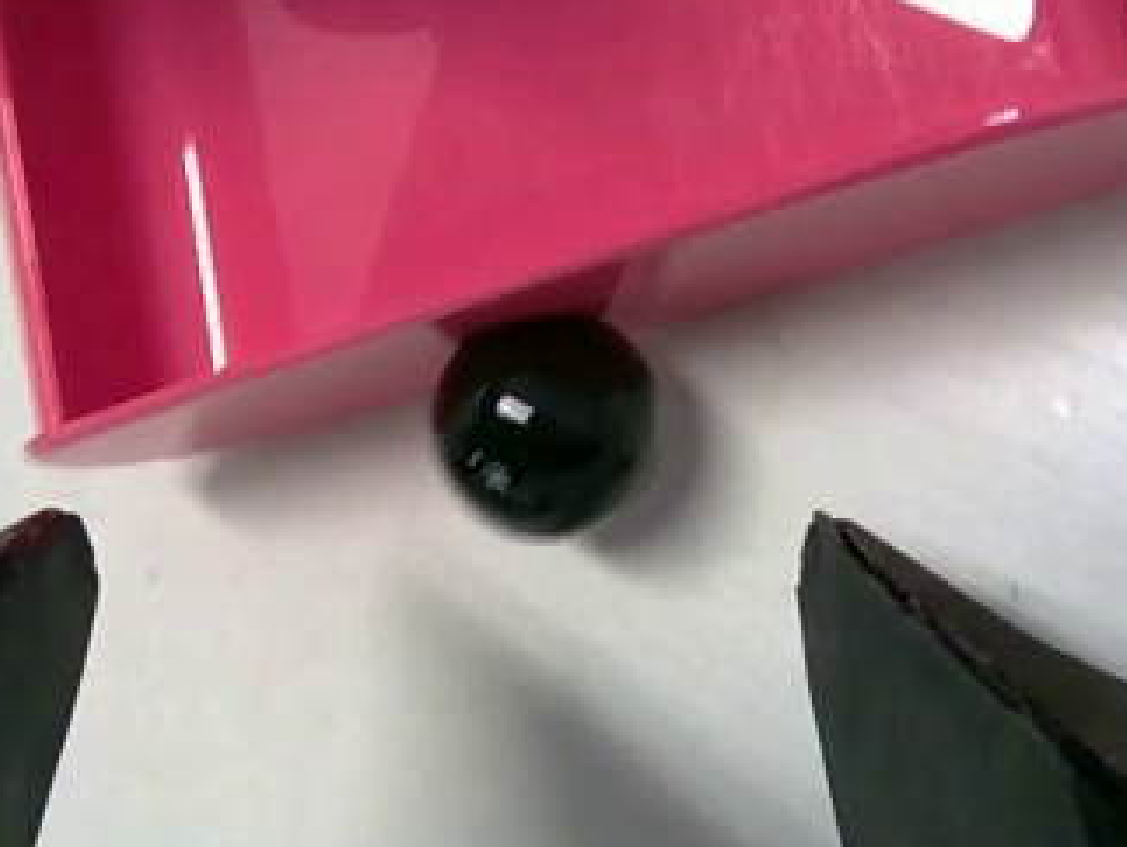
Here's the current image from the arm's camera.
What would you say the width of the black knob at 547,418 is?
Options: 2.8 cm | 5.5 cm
2.8 cm
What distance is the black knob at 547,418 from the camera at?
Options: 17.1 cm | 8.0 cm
17.1 cm
